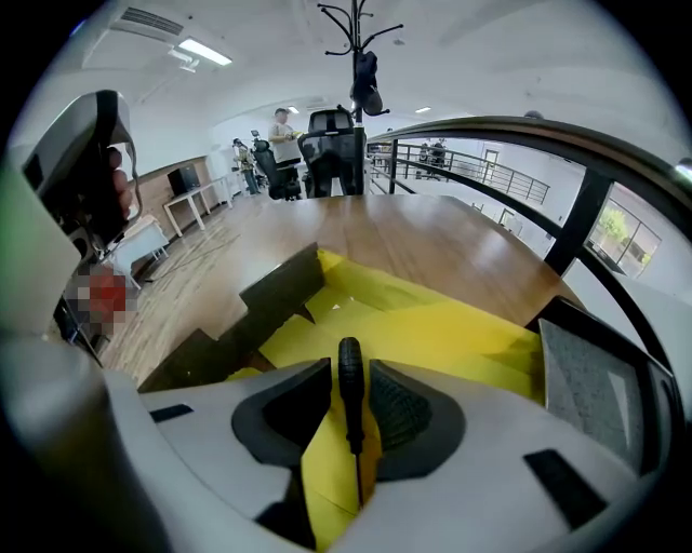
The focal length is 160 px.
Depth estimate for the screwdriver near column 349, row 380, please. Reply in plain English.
Roughly 10 cm from the viewpoint.
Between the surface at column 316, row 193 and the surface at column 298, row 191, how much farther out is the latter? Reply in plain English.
It's 63 cm farther away.
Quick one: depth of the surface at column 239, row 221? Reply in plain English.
257 cm from the camera.
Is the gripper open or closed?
The gripper is nearly closed, with its jaws around a thin object.
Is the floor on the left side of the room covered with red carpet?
No, the floor there looks like light wood.
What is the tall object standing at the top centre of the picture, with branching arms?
It is a black coat rack.
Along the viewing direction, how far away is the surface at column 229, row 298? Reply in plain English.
Around 18 cm.
